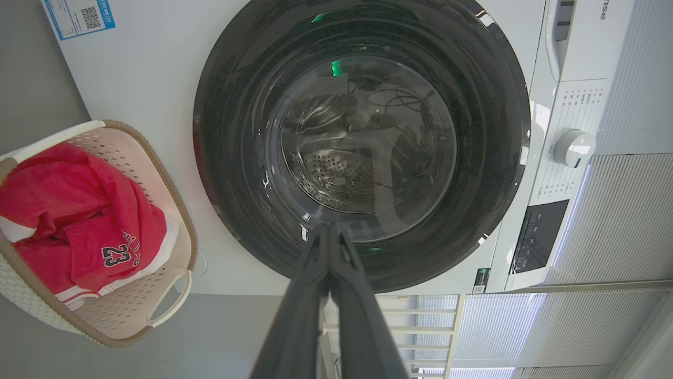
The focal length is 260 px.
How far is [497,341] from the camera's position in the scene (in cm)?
151.0

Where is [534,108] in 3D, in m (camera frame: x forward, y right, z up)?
(0.329, 0.261, 0.098)

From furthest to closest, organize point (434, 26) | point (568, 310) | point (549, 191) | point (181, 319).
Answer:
point (568, 310) > point (181, 319) > point (549, 191) > point (434, 26)

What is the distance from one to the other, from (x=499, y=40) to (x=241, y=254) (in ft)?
1.627

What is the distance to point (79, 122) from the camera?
36.1 cm

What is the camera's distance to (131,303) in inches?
13.06

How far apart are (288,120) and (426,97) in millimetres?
200

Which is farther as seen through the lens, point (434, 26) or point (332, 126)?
point (332, 126)

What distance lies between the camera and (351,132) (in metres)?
0.392

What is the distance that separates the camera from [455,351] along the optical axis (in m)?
1.408

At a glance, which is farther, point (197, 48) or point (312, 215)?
point (312, 215)

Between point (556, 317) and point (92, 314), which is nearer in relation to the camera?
point (92, 314)

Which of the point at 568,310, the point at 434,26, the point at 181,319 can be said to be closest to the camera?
the point at 434,26

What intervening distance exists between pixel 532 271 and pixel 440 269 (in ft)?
0.629

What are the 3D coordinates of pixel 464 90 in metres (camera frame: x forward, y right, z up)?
(0.317, 0.161, 0.116)

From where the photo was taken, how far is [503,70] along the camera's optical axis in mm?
280

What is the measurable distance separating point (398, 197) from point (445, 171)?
0.269 feet

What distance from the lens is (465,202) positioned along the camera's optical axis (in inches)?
14.70

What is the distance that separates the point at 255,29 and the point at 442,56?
8.66 inches

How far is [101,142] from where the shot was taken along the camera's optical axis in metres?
0.324

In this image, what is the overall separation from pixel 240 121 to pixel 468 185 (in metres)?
0.333

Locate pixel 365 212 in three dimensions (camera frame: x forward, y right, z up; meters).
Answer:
(0.438, 0.051, -0.050)

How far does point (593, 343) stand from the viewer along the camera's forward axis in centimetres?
148.8
